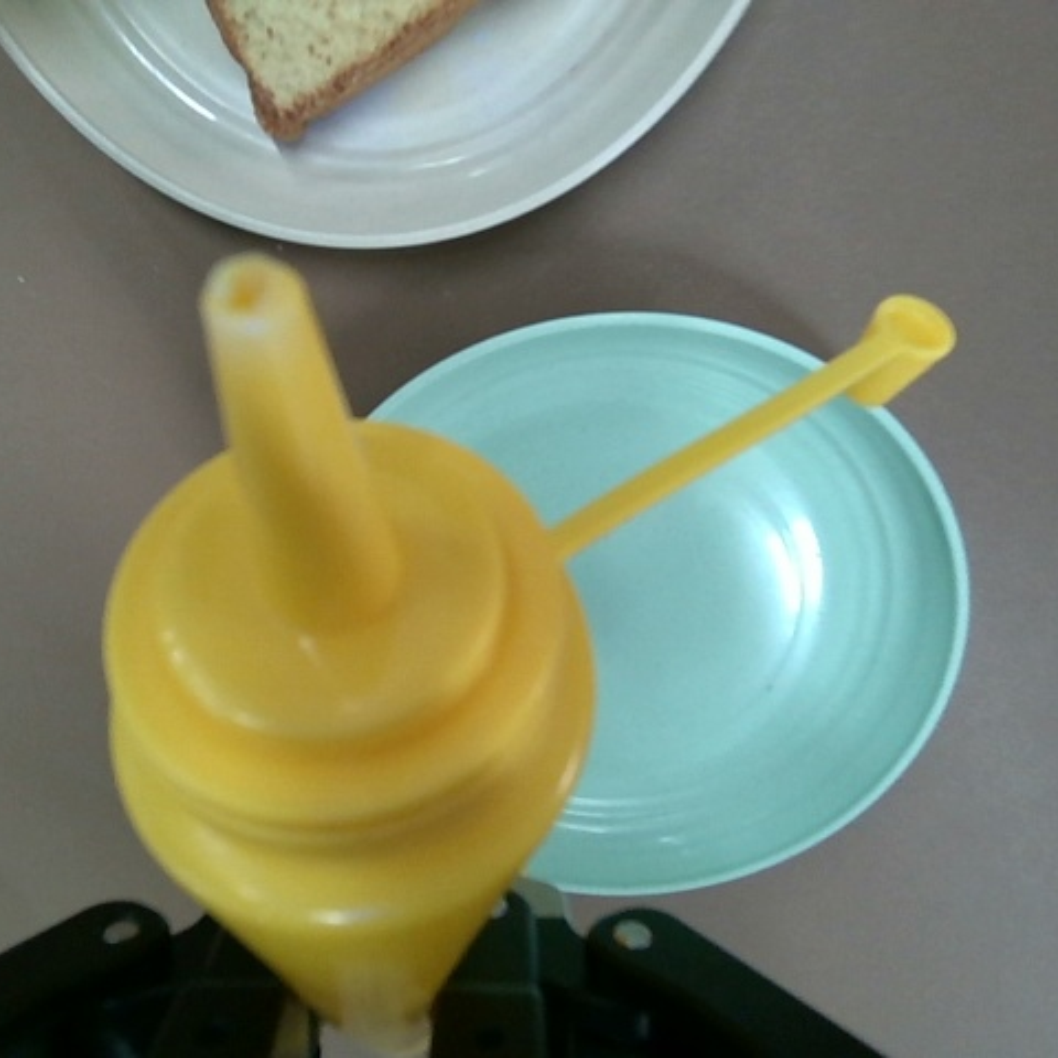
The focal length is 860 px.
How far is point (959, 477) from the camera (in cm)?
25.0
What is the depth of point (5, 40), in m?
0.198
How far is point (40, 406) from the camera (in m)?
0.266
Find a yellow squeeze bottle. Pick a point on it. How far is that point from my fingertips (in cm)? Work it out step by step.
Where the fingertips would meet: at (407, 843), depth ≈ 16.4 cm
Yellow squeeze bottle: at (351, 704), depth ≈ 7.7 cm
Forward = object depth − fingertip depth = 7.7 − 16.4 = -8.7 cm
Right of the fingertips ≈ 0.1 cm
Down from the fingertips ≈ -4.4 cm
Straight-line distance = √(forward² + right² + down²) = √((-8.7)² + 0.1² + (-4.4)²) = 9.7 cm
